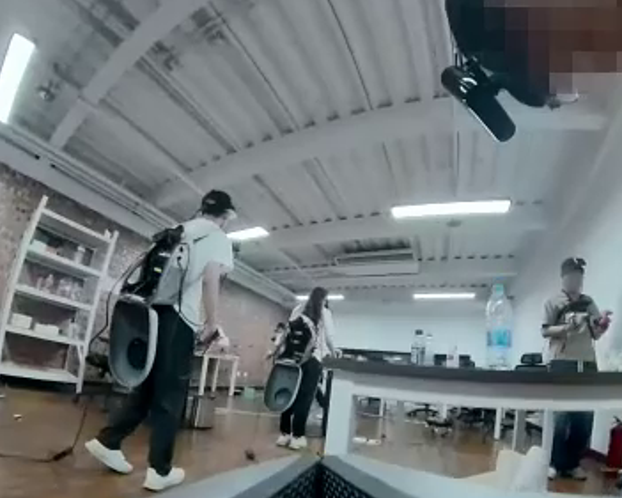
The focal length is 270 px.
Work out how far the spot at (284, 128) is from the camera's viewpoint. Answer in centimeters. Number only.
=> 273.7
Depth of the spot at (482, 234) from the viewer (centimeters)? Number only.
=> 381.9
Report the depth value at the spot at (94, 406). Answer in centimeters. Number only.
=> 192.1
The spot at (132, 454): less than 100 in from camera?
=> yes
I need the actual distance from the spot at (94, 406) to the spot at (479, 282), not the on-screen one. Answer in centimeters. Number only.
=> 600.2
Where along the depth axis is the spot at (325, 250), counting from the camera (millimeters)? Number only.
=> 5058
